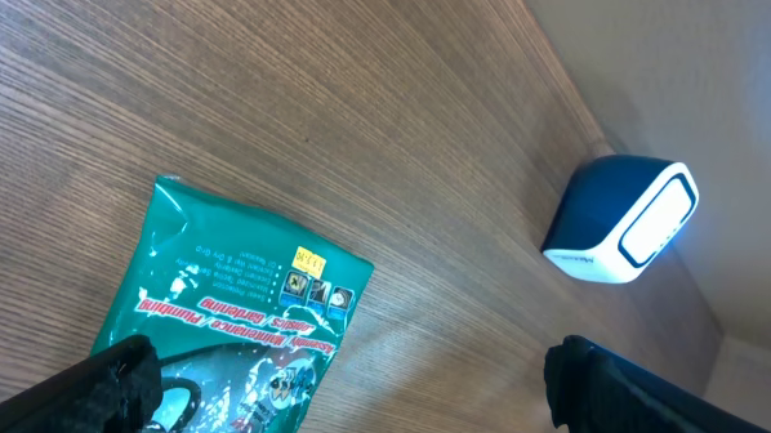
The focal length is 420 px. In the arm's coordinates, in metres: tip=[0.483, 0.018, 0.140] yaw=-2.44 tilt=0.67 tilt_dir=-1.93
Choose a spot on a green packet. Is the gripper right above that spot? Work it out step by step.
Green packet: pixel (243, 288)
Where the gripper would land: (200, 242)
Gap right in the picture ≈ 0.019 m
Gap up in the picture ≈ -0.025 m
Picture right, in the arm's axes = (cos(yaw), sin(yaw)) = (cos(-2.44), sin(-2.44)) = (-0.764, -0.645)
Picture up, in the arm's axes = (-sin(yaw), cos(yaw)) = (0.645, -0.764)
Move = gap right × picture right + gap up × picture up = 0.019 × (-0.764, -0.645) + (-0.025) × (0.645, -0.764) = (-0.031, 0.007) m
Goal = tip + move = (0.483, 0.018) + (-0.031, 0.007) = (0.452, 0.025) m
Distance to move = √((-0.031)² + 0.007²) = 0.032 m
Lined up (within 0.02 m)? 0.032 ≥ 0.02, so no
